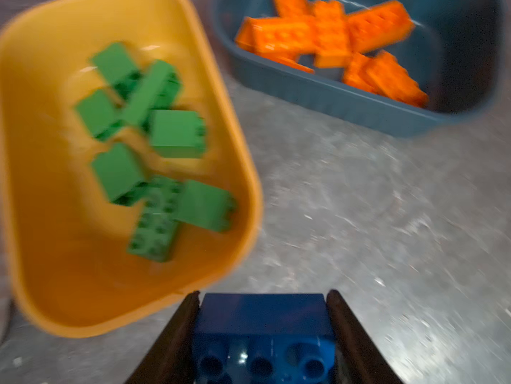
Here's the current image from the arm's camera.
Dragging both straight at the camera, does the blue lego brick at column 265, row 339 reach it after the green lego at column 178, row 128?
no
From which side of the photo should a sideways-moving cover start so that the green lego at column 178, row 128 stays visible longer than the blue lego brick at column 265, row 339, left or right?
right
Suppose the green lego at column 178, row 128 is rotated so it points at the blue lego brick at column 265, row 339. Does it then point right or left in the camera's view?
right
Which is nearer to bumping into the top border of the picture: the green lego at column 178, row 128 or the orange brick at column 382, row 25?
the orange brick
